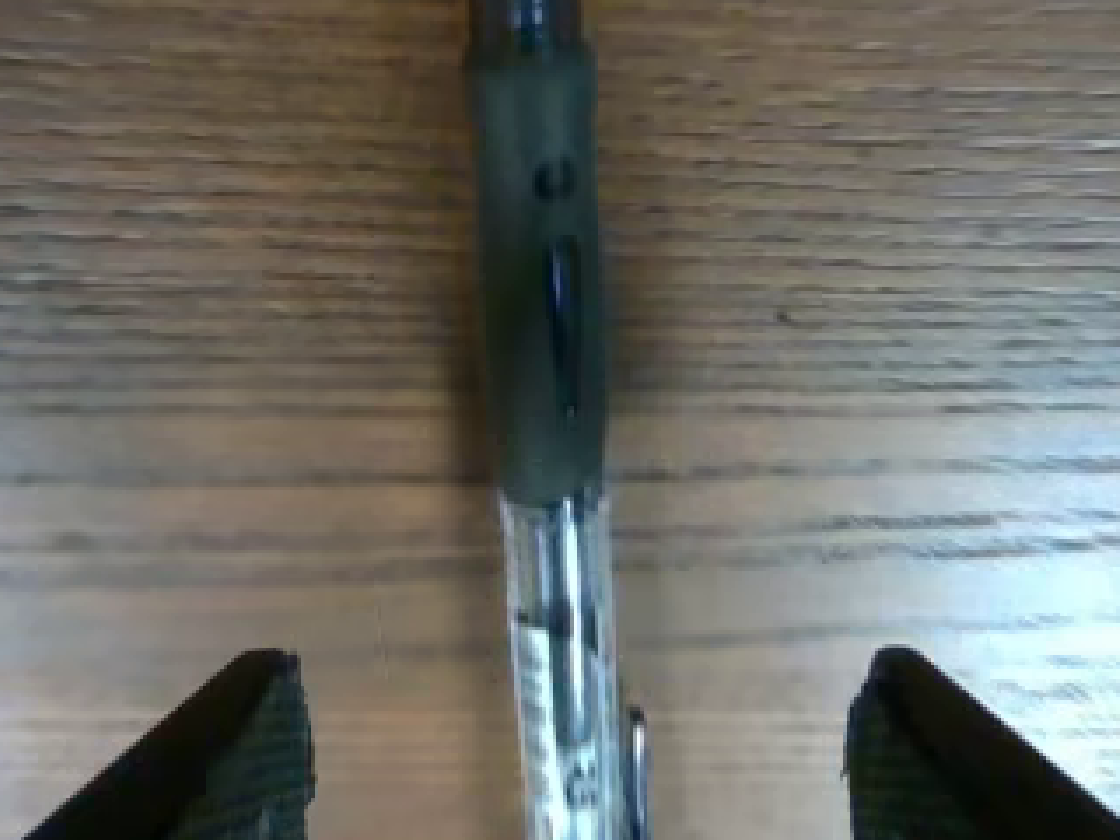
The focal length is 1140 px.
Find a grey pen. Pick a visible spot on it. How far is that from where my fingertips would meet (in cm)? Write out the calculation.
Where the fingertips would meet: pixel (591, 709), depth ≈ 9.5 cm
Grey pen: pixel (533, 89), depth ≈ 9.5 cm
Ahead = object depth − fingertip depth = 9.5 − 9.5 = 0.0 cm
Right of the fingertips ≈ -0.5 cm
Down from the fingertips ≈ -5.2 cm
Distance = √(ahead² + right² + down²) = √(0.0² + (-0.5)² + (-5.2)²) = 5.2 cm
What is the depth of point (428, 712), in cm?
12.4
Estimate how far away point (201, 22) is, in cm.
9.6
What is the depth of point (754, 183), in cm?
10.6
